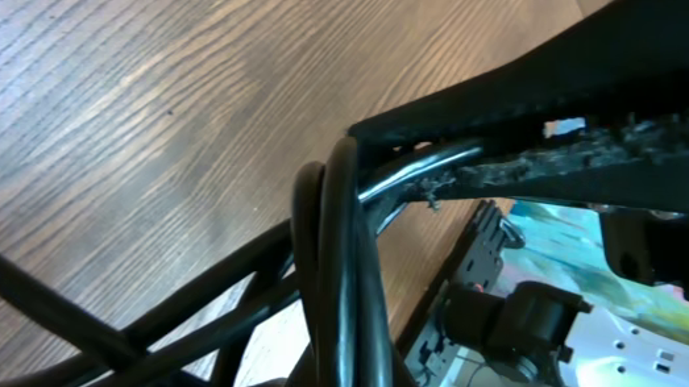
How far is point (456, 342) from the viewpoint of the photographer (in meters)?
0.45

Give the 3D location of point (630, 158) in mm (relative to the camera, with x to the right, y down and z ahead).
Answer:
(48, -6, 70)

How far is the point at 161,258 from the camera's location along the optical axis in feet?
1.09

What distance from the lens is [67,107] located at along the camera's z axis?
29.5cm

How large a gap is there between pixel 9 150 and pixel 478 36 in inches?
19.74

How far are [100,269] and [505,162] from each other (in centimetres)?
31.3

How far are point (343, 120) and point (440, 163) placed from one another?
354 millimetres

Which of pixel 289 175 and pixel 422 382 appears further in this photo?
pixel 422 382

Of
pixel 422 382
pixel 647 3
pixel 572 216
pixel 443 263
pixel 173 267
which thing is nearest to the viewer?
pixel 647 3

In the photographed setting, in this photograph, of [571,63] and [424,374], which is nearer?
[571,63]

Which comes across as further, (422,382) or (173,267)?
(422,382)

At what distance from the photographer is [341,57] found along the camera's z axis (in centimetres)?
42.3

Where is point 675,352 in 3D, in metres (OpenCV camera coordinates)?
(0.248, 0.119, 0.310)

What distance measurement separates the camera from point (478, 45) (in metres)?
0.55

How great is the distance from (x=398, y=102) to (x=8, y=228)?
0.35 metres

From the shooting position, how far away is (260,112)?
0.38 meters

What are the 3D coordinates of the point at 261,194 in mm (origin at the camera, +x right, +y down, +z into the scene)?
(-72, 1, 378)

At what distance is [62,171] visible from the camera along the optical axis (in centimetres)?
29.4

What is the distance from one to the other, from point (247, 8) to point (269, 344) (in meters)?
0.29

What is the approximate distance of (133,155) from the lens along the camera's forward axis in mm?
319

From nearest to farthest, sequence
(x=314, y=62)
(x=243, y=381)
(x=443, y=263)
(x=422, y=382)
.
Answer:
(x=243, y=381) → (x=314, y=62) → (x=422, y=382) → (x=443, y=263)

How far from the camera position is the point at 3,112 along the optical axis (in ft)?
0.90

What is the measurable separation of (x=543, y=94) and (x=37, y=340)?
34.1 centimetres
